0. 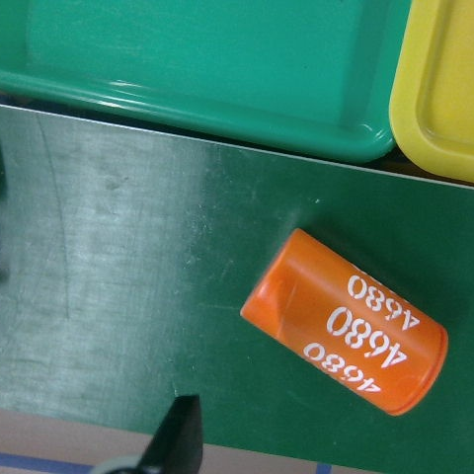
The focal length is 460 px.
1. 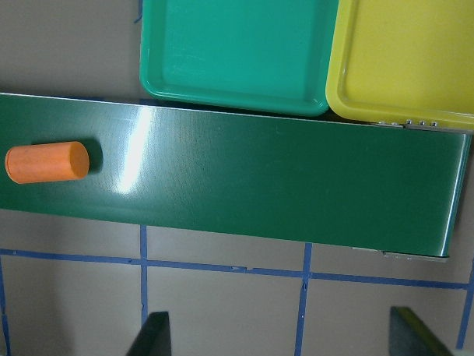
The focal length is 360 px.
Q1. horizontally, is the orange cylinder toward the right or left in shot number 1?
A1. left

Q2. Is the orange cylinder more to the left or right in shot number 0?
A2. right

